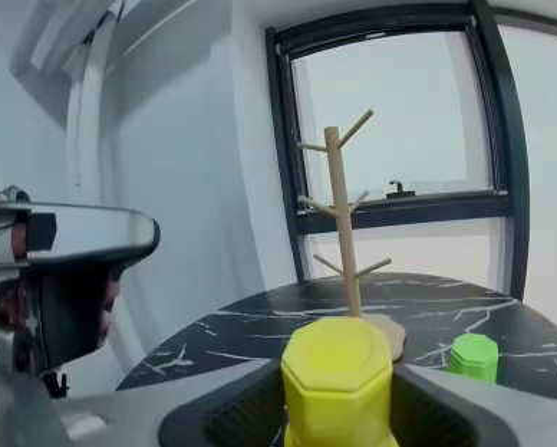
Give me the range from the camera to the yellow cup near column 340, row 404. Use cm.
Depth: 6.7 cm.
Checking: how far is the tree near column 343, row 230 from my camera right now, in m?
Around 0.297 m.
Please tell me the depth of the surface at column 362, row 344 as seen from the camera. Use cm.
Roughly 8.6 cm.
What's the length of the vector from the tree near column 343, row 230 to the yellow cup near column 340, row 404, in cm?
Estimated: 24.9 cm.
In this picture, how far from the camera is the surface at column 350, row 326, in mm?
Its depth is about 96 mm.
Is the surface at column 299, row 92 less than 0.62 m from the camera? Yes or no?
No
